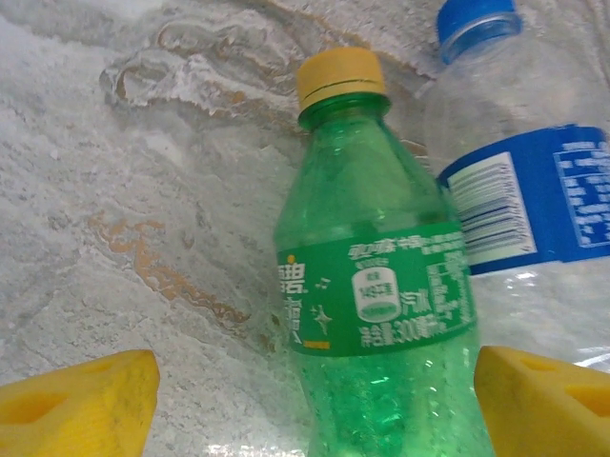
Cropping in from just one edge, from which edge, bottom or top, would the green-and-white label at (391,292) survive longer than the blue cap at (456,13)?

top

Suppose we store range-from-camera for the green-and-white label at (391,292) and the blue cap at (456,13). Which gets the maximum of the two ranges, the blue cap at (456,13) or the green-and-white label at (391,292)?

the blue cap

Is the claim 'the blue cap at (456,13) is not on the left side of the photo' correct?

yes

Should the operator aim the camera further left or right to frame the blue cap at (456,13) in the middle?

right

